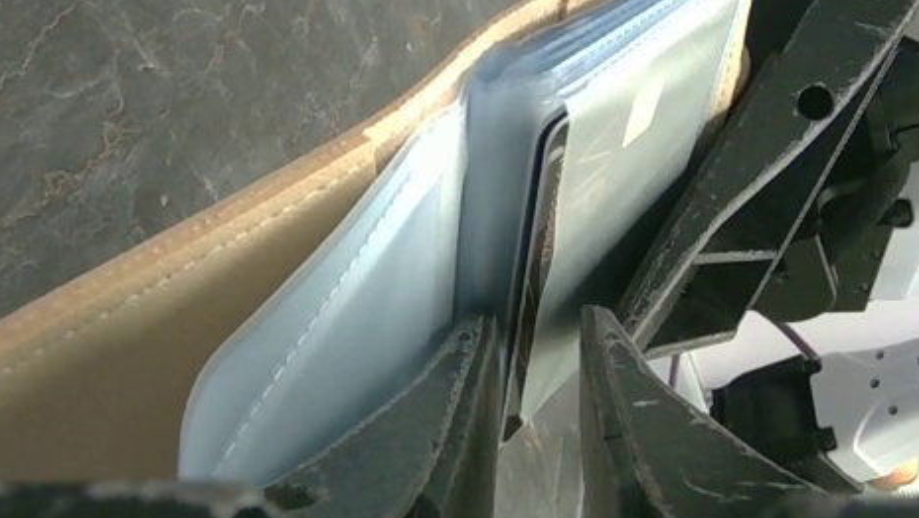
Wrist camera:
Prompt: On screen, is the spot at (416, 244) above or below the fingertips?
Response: above

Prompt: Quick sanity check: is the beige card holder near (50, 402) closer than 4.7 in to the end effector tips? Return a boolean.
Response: true

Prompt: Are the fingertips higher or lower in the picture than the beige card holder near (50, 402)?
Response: higher

